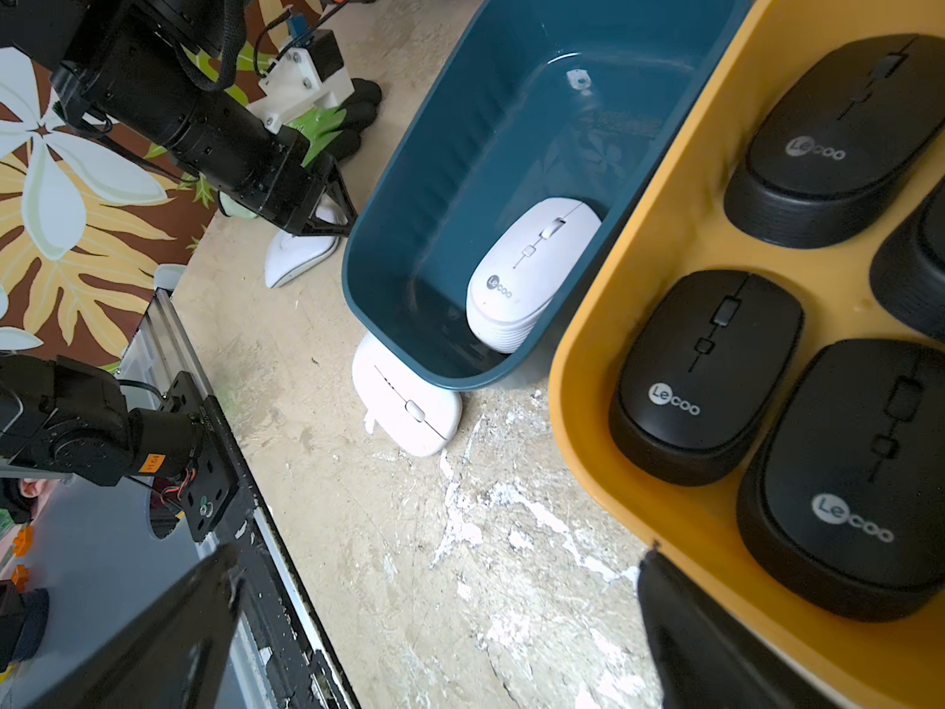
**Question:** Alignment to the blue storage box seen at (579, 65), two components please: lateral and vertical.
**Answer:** 103 mm right, 123 mm up

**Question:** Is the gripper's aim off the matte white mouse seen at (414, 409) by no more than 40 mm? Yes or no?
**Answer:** No

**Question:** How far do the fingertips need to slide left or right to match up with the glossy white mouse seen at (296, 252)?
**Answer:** 135 mm left

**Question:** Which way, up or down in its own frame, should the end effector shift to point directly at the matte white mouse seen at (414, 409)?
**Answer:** Down

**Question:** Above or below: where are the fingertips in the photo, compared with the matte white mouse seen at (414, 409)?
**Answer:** Below

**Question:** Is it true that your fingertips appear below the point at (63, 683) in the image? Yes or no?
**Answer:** No

